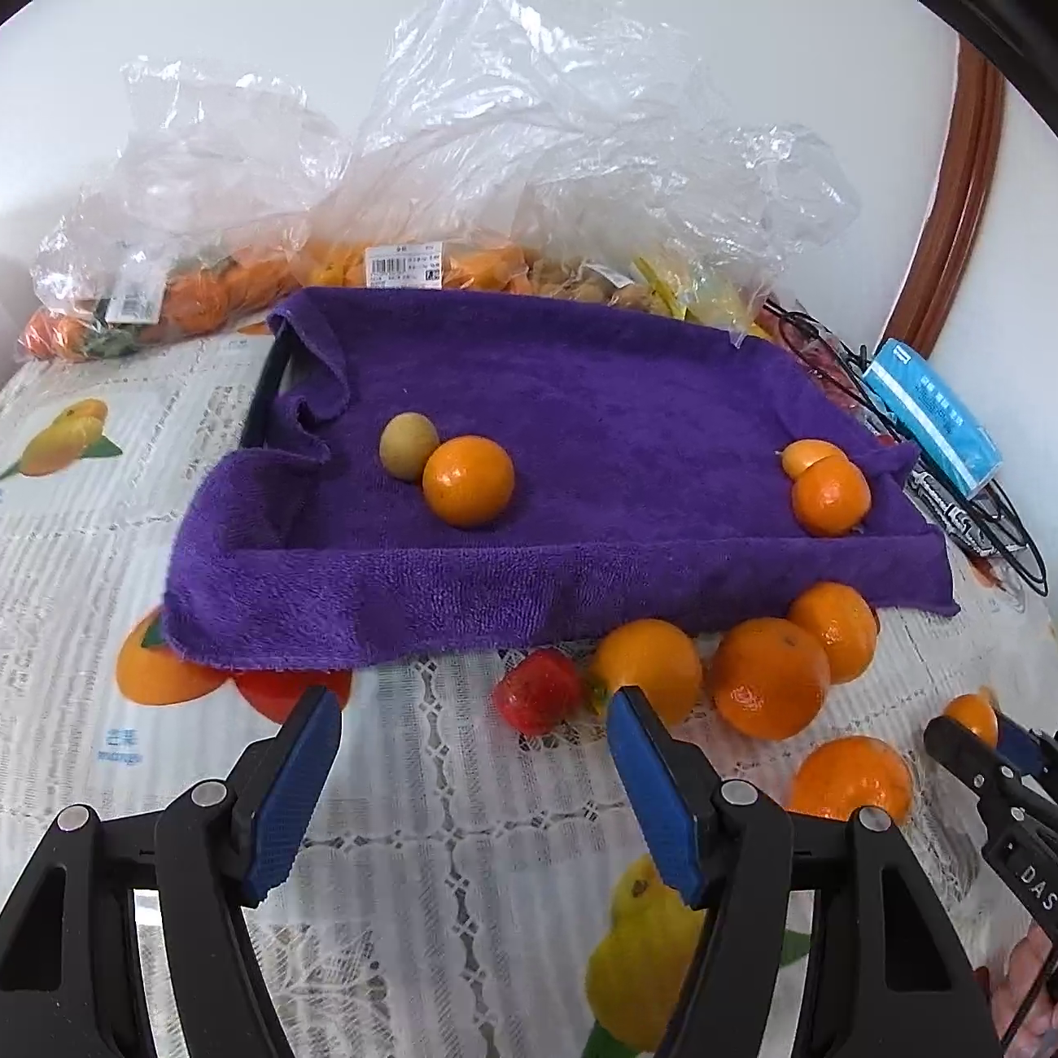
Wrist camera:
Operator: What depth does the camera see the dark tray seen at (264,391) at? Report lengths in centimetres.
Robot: 18.4 cm.
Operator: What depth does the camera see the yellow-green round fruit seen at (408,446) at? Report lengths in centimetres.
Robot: 18.1 cm.
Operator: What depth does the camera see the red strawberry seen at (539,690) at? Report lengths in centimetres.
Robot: 12.9 cm.
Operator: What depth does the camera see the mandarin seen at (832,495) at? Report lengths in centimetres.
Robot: 19.0 cm.
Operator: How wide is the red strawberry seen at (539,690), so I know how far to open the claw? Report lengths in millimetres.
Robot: 25 mm.
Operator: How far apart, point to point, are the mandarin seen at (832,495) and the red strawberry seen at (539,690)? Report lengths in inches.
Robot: 6.9 in.
